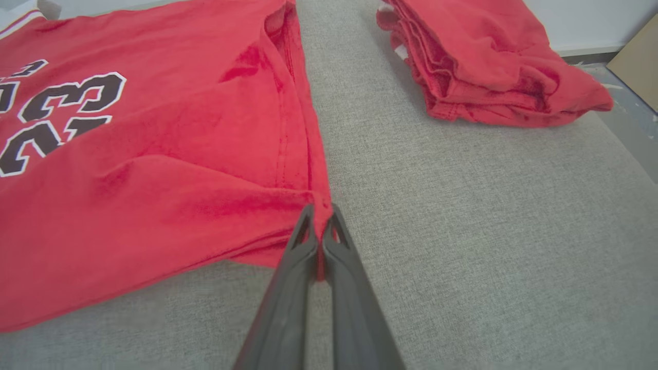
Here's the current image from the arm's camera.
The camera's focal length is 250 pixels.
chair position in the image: Not in view
